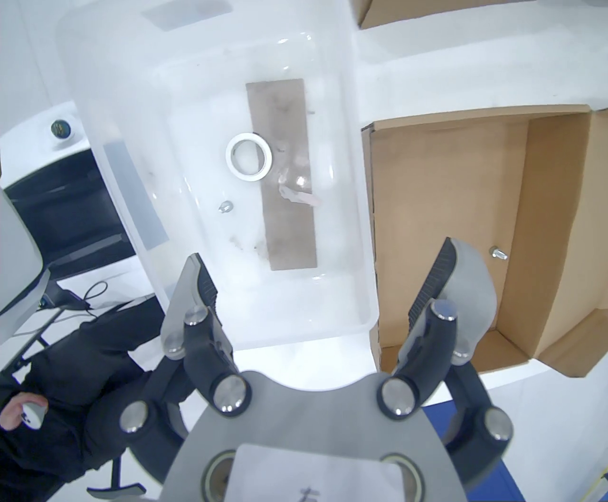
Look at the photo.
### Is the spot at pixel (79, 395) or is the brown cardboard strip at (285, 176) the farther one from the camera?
The spot at pixel (79, 395).

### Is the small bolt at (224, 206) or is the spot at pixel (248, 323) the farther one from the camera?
The spot at pixel (248, 323).

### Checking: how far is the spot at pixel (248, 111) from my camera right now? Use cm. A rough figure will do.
24 centimeters.

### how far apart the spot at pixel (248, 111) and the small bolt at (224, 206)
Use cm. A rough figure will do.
11 centimeters.

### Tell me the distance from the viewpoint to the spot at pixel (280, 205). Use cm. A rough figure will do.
27 centimeters.

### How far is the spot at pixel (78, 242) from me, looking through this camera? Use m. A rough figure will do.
0.59 meters.

